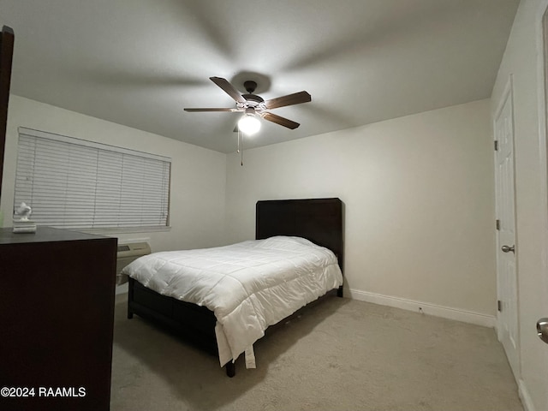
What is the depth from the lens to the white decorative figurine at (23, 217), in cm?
116.7
